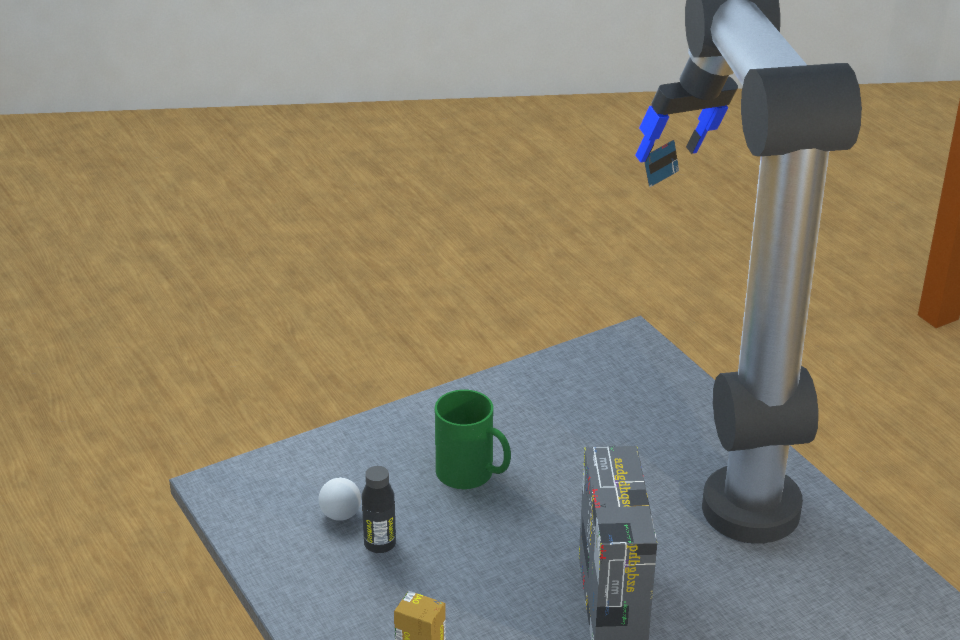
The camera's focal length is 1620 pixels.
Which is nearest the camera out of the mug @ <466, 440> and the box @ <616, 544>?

box

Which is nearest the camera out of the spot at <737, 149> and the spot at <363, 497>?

spot at <363, 497>

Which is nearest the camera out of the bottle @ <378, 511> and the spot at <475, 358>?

bottle @ <378, 511>

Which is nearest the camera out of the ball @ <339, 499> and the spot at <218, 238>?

ball @ <339, 499>

